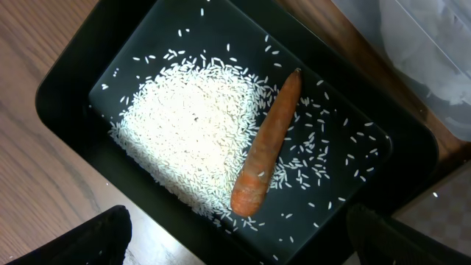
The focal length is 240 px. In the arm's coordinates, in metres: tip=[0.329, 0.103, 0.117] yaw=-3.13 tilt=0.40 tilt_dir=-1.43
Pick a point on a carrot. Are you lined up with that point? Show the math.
Carrot: at (252, 182)
Going straight down, the gripper lands at: (243, 166)
Gap right in the image ≈ 0.009 m
Gap up in the image ≈ -0.012 m
Image right, in the arm's axes = (cos(yaw), sin(yaw)) = (cos(-3.13), sin(-3.13)) = (-1.000, -0.012)
Image up, in the arm's axes = (-sin(yaw), cos(yaw)) = (0.012, -1.000)
Move = gap right · image right + gap up · image up = 0.009 · (-1.000, -0.012) + (-0.012) · (0.012, -1.000) = (-0.009, 0.012) m
New position = tip + move = (0.329, 0.103) + (-0.009, 0.012) = (0.320, 0.115) m
Distance to move = √((-0.009)² + 0.012²) = 0.015 m
Lined up (within 0.02 m)? 0.015 < 0.02, so yes
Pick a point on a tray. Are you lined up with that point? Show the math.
Tray: at (402, 163)
Going straight down, the gripper lands at: (243, 166)
Gap right in the image ≈ 0.133 m
Gap up in the image ≈ 0.004 m
Image right, in the arm's axes = (cos(yaw), sin(yaw)) = (cos(-3.13), sin(-3.13)) = (-1.000, -0.012)
Image up, in the arm's axes = (-sin(yaw), cos(yaw)) = (0.012, -1.000)
Move = gap right · image right + gap up · image up = 0.133 · (-1.000, -0.012) + 0.004 · (0.012, -1.000) = (-0.133, -0.006) m
New position = tip + move = (0.329, 0.103) + (-0.133, -0.006) = (0.196, 0.097) m
Distance to move = √((-0.133)² + (-0.006)²) = 0.133 m
Lined up (within 0.02 m)? 0.133 ≥ 0.02, so no
